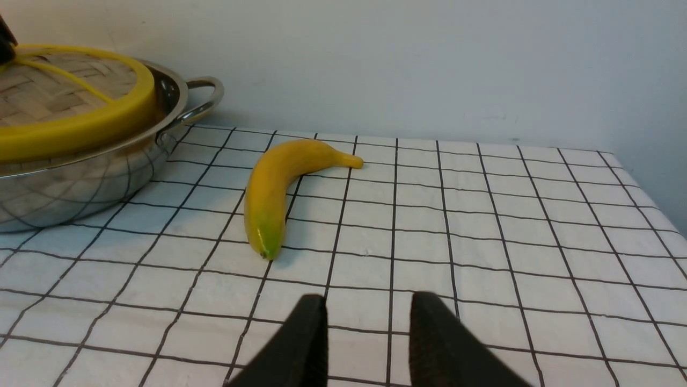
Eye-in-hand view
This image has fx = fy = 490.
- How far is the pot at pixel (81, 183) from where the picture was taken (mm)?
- approx. 383 mm
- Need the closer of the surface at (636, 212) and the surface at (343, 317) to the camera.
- the surface at (343, 317)
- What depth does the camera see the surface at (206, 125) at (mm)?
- approx. 590 mm
